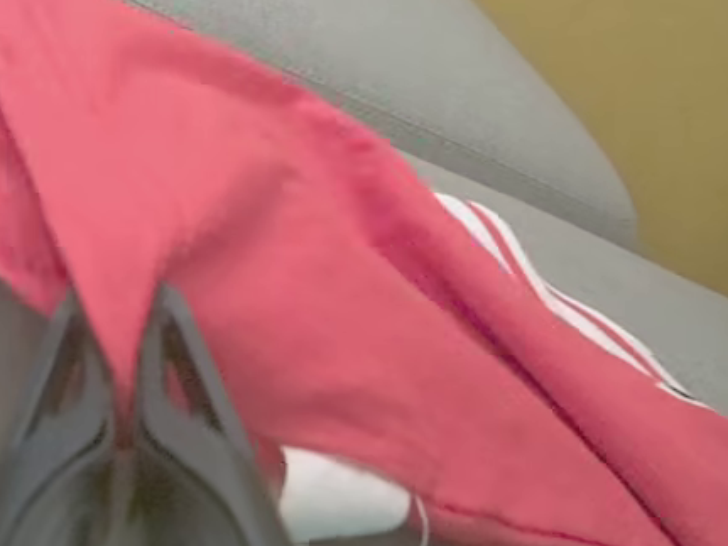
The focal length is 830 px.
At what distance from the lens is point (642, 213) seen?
82.1 centimetres

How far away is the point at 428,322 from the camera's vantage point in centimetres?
18.1

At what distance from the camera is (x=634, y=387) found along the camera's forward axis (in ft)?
0.73

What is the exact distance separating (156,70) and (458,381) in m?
0.10

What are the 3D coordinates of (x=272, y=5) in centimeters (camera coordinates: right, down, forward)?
(-5.8, -17.3, 53.9)

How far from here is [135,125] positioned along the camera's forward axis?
163 millimetres

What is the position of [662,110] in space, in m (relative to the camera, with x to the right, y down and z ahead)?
(0.259, -0.147, 0.840)

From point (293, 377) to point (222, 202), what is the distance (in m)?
0.04

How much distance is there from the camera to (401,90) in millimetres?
587

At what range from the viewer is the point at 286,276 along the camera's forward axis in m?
0.16

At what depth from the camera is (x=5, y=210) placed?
0.13 metres

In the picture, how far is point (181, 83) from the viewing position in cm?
19.4

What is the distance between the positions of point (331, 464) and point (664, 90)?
78.3 cm

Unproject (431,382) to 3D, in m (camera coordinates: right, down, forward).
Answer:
(0.012, 0.021, 0.169)

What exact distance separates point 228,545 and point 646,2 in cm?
91.2

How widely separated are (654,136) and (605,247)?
41.9cm

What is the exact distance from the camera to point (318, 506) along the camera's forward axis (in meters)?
0.13

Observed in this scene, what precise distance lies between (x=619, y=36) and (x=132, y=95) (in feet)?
2.65
